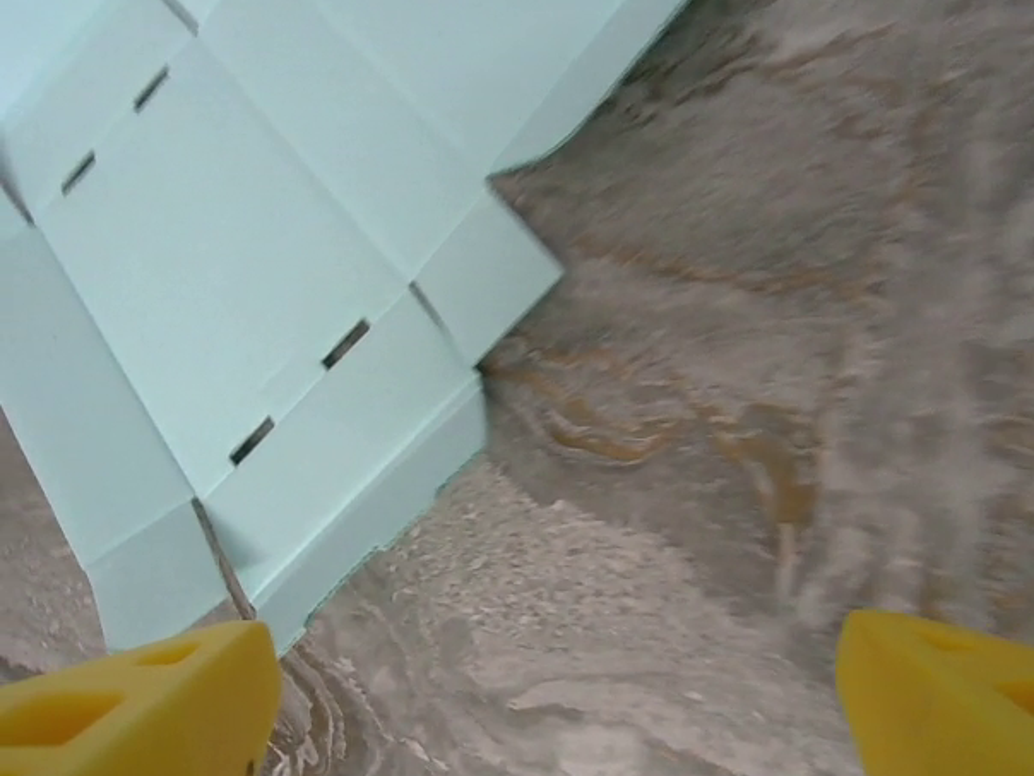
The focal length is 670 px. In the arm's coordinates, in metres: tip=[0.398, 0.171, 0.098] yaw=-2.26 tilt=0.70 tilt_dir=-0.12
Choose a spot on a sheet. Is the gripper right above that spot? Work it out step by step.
Sheet: at (257, 276)
Where the gripper would land: (691, 574)
Error right in the picture ≈ -0.146 m
Error up in the picture ≈ 0.096 m
Picture right, in the arm's axes = (cos(yaw), sin(yaw)) = (cos(-2.26), sin(-2.26)) = (-0.636, -0.772)
Picture up, in the arm's axes = (-sin(yaw), cos(yaw)) = (0.772, -0.636)
Move = error right × picture right + error up × picture up = -0.146 × (-0.636, -0.772) + 0.096 × (0.772, -0.636) = (0.167, 0.052) m
New position = tip + move = (0.398, 0.171) + (0.167, 0.052) = (0.565, 0.223) m
Length of the move = √(0.167² + 0.052²) = 0.175 m
Lined up (within 0.02 m)? 0.175 ≥ 0.02, so no
